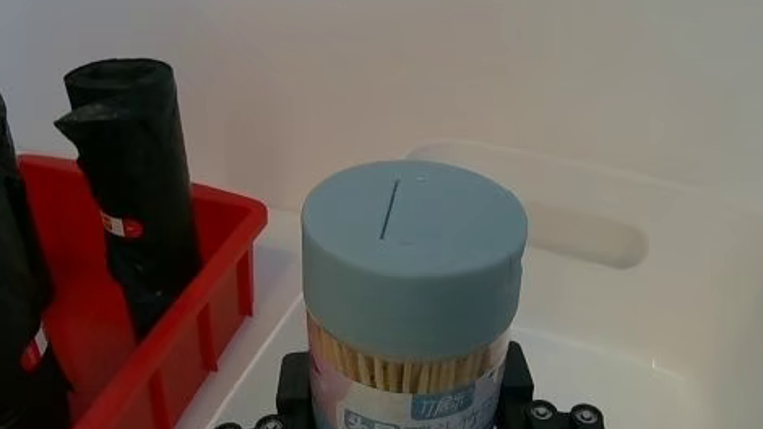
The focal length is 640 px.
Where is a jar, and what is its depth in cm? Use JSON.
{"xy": [413, 244], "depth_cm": 11.5}
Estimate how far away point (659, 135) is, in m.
0.39
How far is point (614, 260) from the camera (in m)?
0.35
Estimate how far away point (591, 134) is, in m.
0.40
